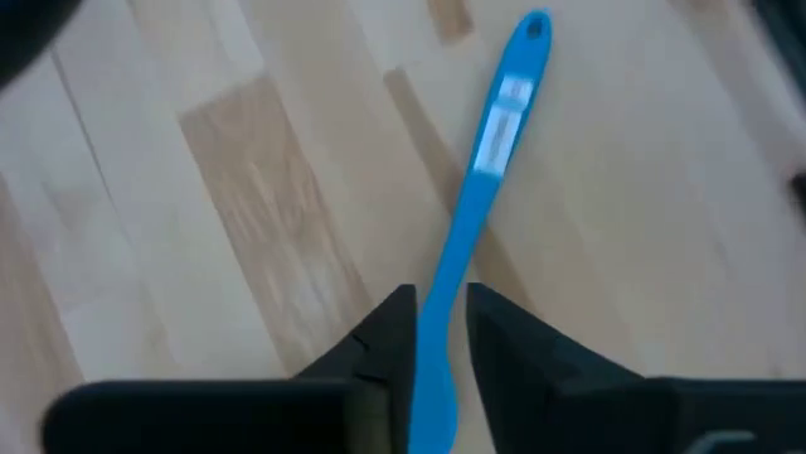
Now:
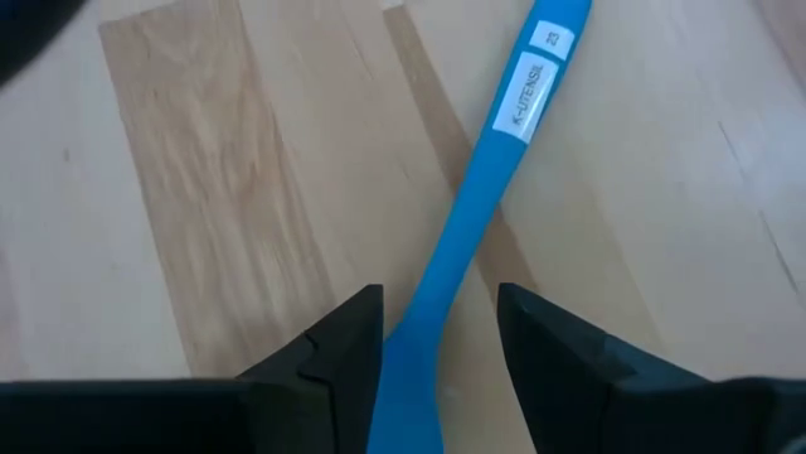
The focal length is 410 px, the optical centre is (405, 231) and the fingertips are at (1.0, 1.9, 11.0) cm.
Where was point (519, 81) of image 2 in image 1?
[491, 130]
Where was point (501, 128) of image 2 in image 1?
[480, 167]
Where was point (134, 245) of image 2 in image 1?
[228, 276]
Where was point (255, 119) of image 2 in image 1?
[299, 176]
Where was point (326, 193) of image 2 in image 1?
[357, 225]
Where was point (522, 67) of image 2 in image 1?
[492, 119]
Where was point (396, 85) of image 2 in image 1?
[400, 136]
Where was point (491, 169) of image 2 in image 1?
[476, 199]
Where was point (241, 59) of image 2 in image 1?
[283, 134]
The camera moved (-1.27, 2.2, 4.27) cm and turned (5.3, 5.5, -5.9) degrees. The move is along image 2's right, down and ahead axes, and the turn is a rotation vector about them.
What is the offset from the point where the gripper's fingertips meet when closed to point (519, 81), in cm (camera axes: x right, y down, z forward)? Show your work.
Same point in image 1: (491, 130)
Lens distortion: small
With the camera's turn undone = (491, 130) rotated by (-5.3, -5.5, 5.9) degrees = (457, 178)
Shift in y = 178 - 81 = 97 px
Pixels from centre = 178 - 231 = -53 px
Depth = (focal length * move down - pixels from centre * move ahead) / shift = (410 * 2.2 - (-53) * 4.27) / 97 = (902 - (-226.31)) / 97 = 1128.31 / 97 = 11.6 cm
Right of the camera = (x - centre x) * depth / focal length = (519 - 405) * 11.6 / 410 = 3.2 cm
Down from the camera = (y - centre y) * depth / focal length = (81 - 231) * 11.6 / 410 = -4.2 cm
Offset = (right, down, depth) - fingertips = (3.2, -4.2, 11.6) - (1.0, 1.9, 11.0) = (2.2, -6.1, 0.6) cm
Between the fingers? no
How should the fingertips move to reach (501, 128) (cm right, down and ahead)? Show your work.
Same point in image 1: (480, 167)
Lens distortion: small
With the camera's turn undone = (480, 167) rotated by (-5.3, -5.5, 5.9) degrees = (444, 212)
Shift in y = 212 - 128 = 84 px
Pixels from centre = 212 - 231 = -19 px
Depth = (focal length * move down - pixels from centre * move ahead) / shift = (410 * 2.2 - (-19) * 4.27) / 84 = (902 - (-81.13)) / 84 = 983.13 / 84 = 11.7 cm
Right of the camera = (x - centre x) * depth / focal length = (501 - 405) * 11.7 / 410 = 2.7 cm
Down from the camera = (y - centre y) * depth / focal length = (128 - 231) * 11.7 / 410 = -2.9 cm
Offset = (right, down, depth) - fingertips = (2.7, -2.9, 11.7) - (1.0, 1.9, 11.0) = (1.7, -4.8, 0.7) cm
Between the fingers? no
